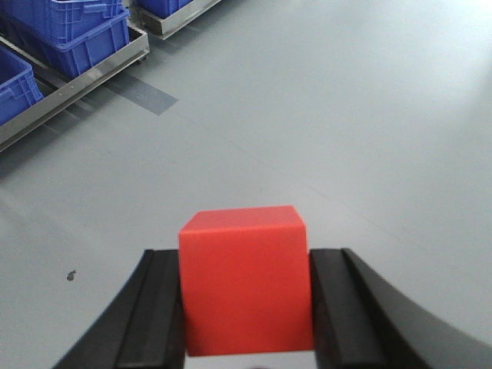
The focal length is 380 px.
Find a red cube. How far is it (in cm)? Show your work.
Location: (247, 280)
Edge pixels: (180, 285), (310, 277)
Apparent size = √((310 − 180)² + (285 − 277)²) = 130 px
True size ≈ 3.7 cm
Depth = focal length × true size / apparent size = 380 × 3.7 / 130 = 10.8 cm
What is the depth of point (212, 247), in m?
0.107
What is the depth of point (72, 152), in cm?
148.7
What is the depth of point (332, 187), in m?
1.453
